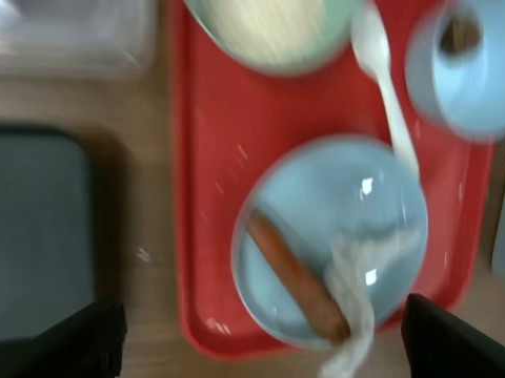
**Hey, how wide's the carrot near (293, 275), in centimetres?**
2.7 cm

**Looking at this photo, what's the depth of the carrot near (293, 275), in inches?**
11.0 in

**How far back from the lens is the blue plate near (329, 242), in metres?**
0.309 m

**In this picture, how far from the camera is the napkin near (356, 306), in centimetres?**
28.3 cm

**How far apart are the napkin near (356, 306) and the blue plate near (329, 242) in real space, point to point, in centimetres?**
5.8 cm

